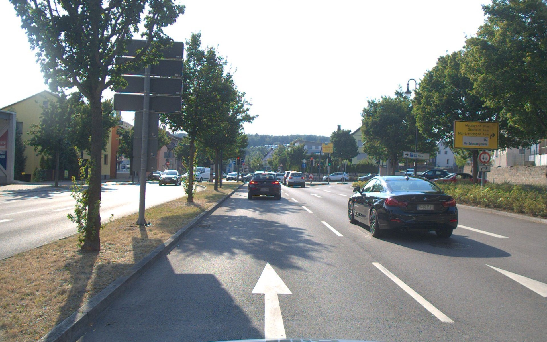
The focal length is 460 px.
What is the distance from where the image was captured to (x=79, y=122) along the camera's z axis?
42.1m

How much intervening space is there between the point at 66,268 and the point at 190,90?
1365 cm

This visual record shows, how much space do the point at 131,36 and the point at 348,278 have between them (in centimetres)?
477

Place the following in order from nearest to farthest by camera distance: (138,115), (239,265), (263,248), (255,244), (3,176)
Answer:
(239,265) → (263,248) → (255,244) → (138,115) → (3,176)

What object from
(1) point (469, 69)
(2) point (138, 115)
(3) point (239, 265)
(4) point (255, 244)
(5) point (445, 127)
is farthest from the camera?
(5) point (445, 127)

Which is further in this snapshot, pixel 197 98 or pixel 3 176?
pixel 3 176

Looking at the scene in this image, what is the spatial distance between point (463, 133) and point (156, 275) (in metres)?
21.0

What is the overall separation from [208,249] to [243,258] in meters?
1.07

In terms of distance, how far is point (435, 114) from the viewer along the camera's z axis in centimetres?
2544

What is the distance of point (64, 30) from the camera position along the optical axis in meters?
6.83

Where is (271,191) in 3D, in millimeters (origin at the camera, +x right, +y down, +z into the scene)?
(-348, 1154, 23792)

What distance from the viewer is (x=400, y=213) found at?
9.67 metres

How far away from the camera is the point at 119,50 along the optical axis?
726 cm

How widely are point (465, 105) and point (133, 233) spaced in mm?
20847

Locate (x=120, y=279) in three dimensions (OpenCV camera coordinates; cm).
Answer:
(-200, 134, 583)

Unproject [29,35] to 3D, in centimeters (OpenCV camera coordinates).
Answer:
(-358, -182, 663)

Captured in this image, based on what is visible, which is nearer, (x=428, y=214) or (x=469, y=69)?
(x=428, y=214)

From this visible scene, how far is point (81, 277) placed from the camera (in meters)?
5.78

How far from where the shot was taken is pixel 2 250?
825cm

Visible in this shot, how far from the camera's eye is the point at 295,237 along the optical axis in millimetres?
10441

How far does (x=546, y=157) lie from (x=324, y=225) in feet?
145

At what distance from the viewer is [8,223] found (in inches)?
495

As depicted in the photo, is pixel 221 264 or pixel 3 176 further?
pixel 3 176
